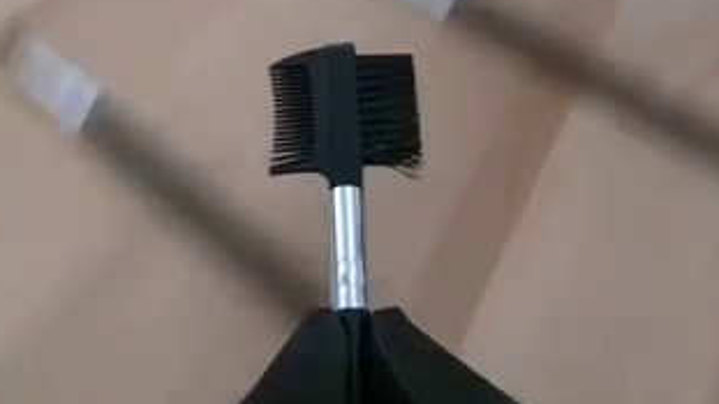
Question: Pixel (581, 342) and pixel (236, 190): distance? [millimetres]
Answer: Just about 83 millimetres.

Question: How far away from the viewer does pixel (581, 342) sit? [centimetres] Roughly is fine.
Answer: That's 16 centimetres.

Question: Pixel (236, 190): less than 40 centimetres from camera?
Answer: Yes.

